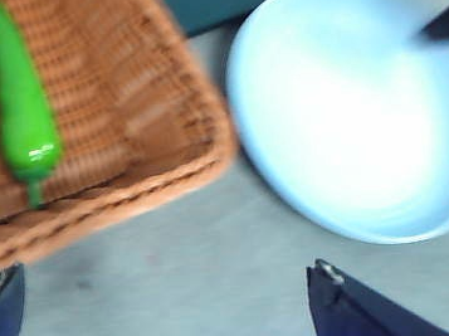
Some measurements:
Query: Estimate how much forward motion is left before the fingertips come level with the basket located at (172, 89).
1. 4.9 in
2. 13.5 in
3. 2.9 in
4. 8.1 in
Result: 4
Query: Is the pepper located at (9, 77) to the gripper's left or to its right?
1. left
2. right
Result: 1
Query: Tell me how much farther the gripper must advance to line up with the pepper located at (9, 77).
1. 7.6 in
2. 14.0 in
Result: 1
